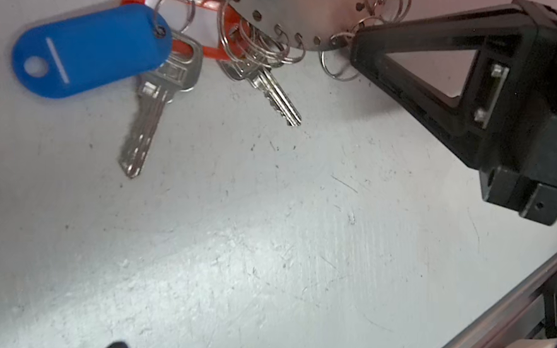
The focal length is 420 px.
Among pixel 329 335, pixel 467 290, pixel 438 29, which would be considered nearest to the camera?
pixel 438 29

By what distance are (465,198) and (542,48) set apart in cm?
14.5

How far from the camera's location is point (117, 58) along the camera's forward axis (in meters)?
0.151

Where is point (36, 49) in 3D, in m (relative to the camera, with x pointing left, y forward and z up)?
(0.074, 0.142, 0.037)

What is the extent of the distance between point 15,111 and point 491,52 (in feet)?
0.585

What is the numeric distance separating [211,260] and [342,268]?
7.6cm

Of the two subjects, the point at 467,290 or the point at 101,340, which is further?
the point at 467,290

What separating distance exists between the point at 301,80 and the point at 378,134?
2.34 inches

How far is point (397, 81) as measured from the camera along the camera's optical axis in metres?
0.204

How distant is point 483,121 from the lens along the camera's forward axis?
7.29 inches

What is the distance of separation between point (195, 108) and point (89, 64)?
41 millimetres

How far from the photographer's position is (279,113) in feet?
0.644

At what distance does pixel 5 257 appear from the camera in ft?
0.480

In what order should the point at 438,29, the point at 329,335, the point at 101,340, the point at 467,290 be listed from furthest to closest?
the point at 467,290, the point at 329,335, the point at 438,29, the point at 101,340

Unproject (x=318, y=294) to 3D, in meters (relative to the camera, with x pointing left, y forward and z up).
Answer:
(-0.022, 0.219, -0.056)

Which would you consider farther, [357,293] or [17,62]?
[357,293]

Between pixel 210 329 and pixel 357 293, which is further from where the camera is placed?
pixel 357 293

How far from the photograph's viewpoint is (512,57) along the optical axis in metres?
0.165

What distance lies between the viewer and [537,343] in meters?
0.313

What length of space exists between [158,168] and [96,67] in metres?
0.040

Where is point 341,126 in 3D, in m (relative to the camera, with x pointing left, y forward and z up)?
(-0.034, 0.218, 0.024)

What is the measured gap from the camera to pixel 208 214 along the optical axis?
0.181 meters

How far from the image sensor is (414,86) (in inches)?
7.99
